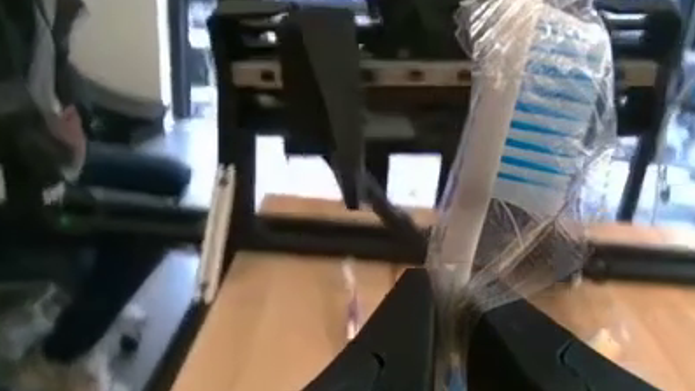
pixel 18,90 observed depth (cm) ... 64
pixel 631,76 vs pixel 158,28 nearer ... pixel 631,76
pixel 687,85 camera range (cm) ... 216
